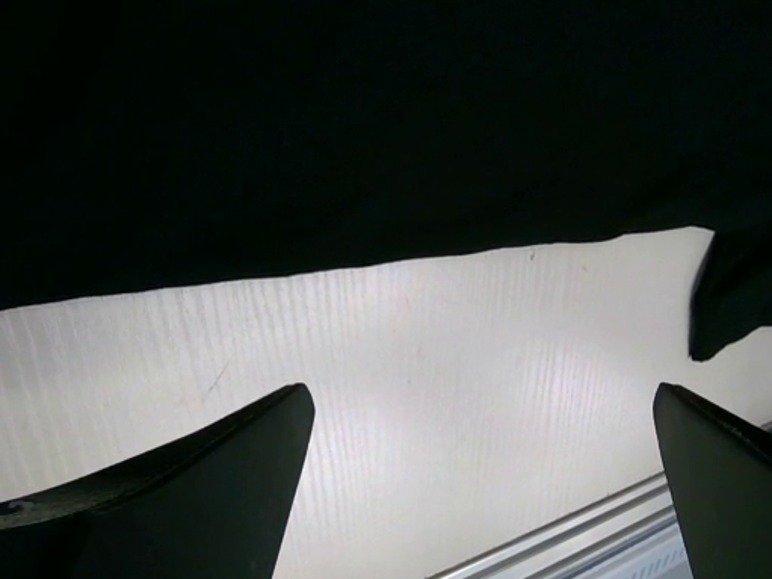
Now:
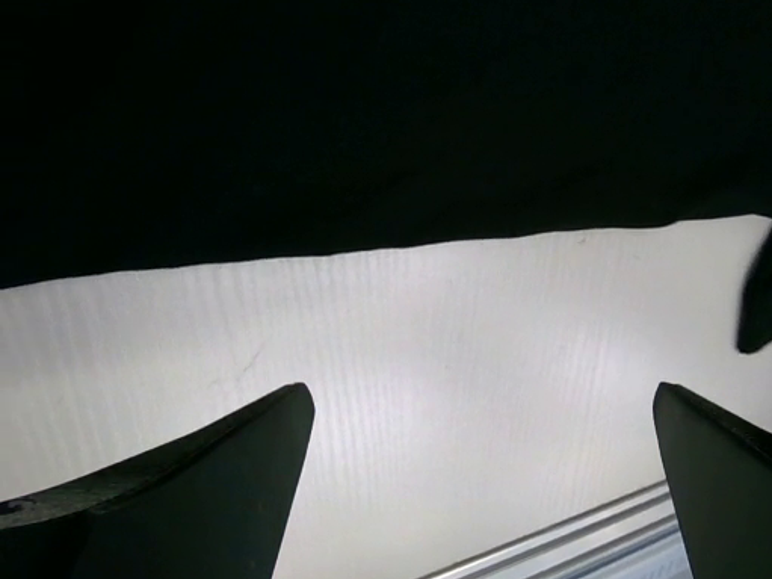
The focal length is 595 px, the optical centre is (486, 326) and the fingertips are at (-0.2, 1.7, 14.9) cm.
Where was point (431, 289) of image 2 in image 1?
[388, 306]
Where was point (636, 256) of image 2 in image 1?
[586, 269]
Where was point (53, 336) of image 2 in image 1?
[17, 360]
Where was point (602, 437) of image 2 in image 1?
[566, 446]
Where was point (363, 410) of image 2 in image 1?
[328, 426]
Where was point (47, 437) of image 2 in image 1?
[11, 461]
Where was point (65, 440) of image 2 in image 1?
[29, 464]
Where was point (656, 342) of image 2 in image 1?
[614, 352]
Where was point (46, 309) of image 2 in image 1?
[10, 334]
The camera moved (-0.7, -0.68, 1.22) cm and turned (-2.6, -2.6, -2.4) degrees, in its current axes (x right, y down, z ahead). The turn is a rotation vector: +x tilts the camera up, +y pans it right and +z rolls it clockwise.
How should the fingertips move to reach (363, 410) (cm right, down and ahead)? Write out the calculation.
Same point in image 1: (328, 426)
Lens distortion: small
Without the rotation = (328, 426) rotated by (2.6, 2.6, 2.4) degrees = (354, 391)
Shift in y = 391 − 410 = -19 px
Pixels from centre = 391 − 326 = 65 px
Depth = (focal length × move down − pixels from centre × move ahead) ÷ shift = (595 × (-0.68) − 65 × 1.22) ÷ (-19) = (-404.6 − 79.3) ÷ (-19) = -483.9 ÷ (-19) = 25.5 cm
Right of the camera = (x − centre x) × depth ÷ focal length = (363 − 486) × 25.5 ÷ 595 = -5.3 cm
Down from the camera = (y − centre y) × depth ÷ focal length = (410 − 326) × 25.5 ÷ 595 = 3.6 cm
Offset = (right, down, depth) − fingertips = (-5.3, 3.6, 25.5) − (-0.2, 1.7, 14.9) = (-5.1, 1.9, 10.6) cm
Would the fingertips close on that exact spot? no
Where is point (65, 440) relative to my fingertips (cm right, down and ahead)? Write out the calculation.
Same point in image 1: (29, 464)
Lens distortion: small
Without the rotation = (29, 464) rotated by (2.6, 2.6, 2.4) degrees = (70, 414)
Shift in y = 414 − 440 = -26 px
Pixels from centre = 414 − 326 = 88 px
Depth = (focal length × move down − pixels from centre × move ahead) ÷ shift = (595 × (-0.68) − 88 × 1.22) ÷ (-26) = (-404.6 − 107.36) ÷ (-26) = -511.96 ÷ (-26) = 19.7 cm
Right of the camera ≈ -14.1 cm
Down from the camera ≈ 3.8 cm
Offset = (right, down, depth) − fingertips = (-14.1, 3.8, 19.7) − (-0.2, 1.7, 14.9) = (-13.9, 2.1, 4.8) cm
Would the fingertips close on that exact spot? no
